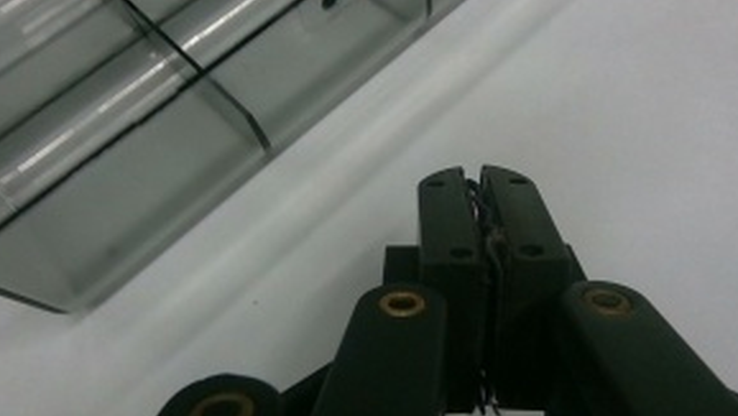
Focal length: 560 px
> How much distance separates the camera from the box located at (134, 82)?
0.169 m
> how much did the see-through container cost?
Can't tell from the photo.
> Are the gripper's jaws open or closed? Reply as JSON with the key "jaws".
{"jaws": "closed"}
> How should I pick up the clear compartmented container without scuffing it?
Grip it gently by an outer wall and lift slowly, keeping it level.
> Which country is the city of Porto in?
Porto is in Portugal.
